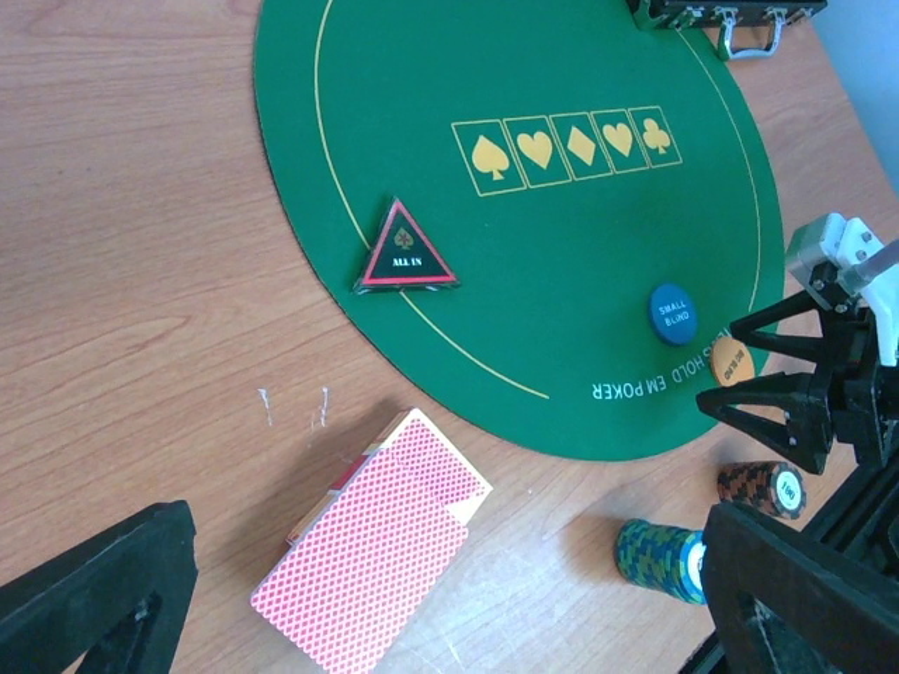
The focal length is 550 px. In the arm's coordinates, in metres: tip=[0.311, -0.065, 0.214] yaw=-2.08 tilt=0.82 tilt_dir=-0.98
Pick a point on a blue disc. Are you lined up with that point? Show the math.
Blue disc: pixel (672, 312)
Going straight down, the gripper lands at: (267, 510)
Error right in the picture ≈ 0.290 m
Error up in the picture ≈ 0.145 m
Picture right, in the arm's axes = (cos(yaw), sin(yaw)) = (cos(-2.08), sin(-2.08)) = (-0.487, -0.873)
Picture up, in the arm's axes = (-sin(yaw), cos(yaw)) = (0.873, -0.487)
Move = error right × picture right + error up × picture up = 0.290 × (-0.487, -0.873) + 0.145 × (0.873, -0.487) = (-0.015, -0.324) m
Goal = tip + move = (0.311, -0.065) + (-0.015, -0.324) = (0.296, -0.389) m
Length of the move = √((-0.015)² + (-0.324)²) = 0.324 m
Lined up (within 0.02 m)? 0.324 ≥ 0.02, so no
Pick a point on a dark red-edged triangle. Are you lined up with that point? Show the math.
Dark red-edged triangle: pixel (403, 260)
Going straight down, the gripper lands at: (267, 510)
Error right in the picture ≈ 0.063 m
Error up in the picture ≈ 0.141 m
Picture right, in the arm's axes = (cos(yaw), sin(yaw)) = (cos(-2.08), sin(-2.08)) = (-0.487, -0.873)
Picture up, in the arm's axes = (-sin(yaw), cos(yaw)) = (0.873, -0.487)
Move = error right × picture right + error up × picture up = 0.063 × (-0.487, -0.873) + 0.141 × (0.873, -0.487) = (0.092, -0.124) m
Goal = tip + move = (0.311, -0.065) + (0.092, -0.124) = (0.403, -0.189) m
Length of the move = √(0.092² + (-0.124)²) = 0.154 m
Lined up (within 0.02 m)? 0.154 ≥ 0.02, so no
